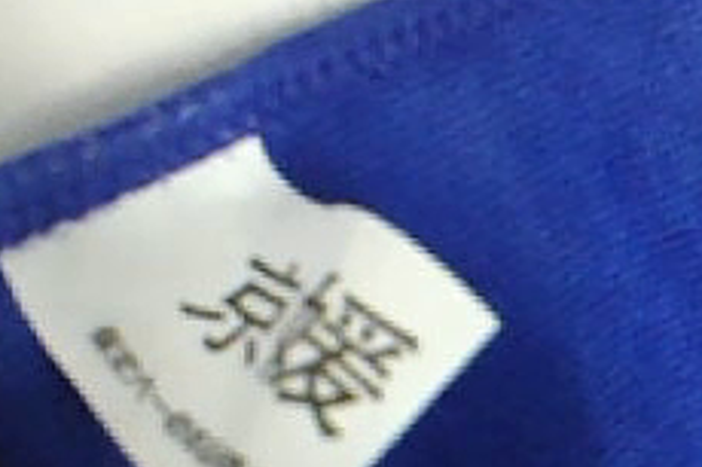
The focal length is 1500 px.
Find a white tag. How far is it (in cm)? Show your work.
Location: (251, 355)
Edges: (119, 203), (380, 455)
Size in the image = sqrt((380 - 119)^2 + (455 - 203)^2) = 363 px
True size ≈ 2.9 cm
Depth = focal length * true size / size in the image = 1500 * 2.9 / 363 = 12.0 cm
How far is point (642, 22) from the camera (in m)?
0.137
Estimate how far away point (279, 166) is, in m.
0.123
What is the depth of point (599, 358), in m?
0.135
